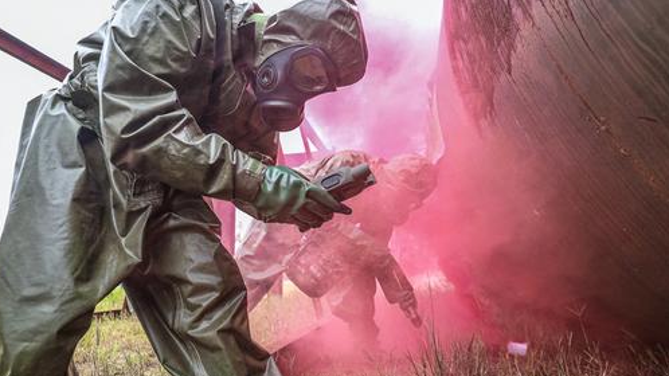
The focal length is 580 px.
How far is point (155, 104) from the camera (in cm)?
118.7
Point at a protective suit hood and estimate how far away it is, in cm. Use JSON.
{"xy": [321, 31], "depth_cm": 149.5}
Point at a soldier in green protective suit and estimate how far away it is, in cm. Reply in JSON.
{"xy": [152, 208], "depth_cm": 129.4}
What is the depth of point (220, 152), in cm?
121.7
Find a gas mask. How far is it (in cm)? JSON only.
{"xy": [292, 83], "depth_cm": 147.2}
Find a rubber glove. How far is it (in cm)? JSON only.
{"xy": [294, 199], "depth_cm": 125.6}
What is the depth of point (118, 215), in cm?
125.7
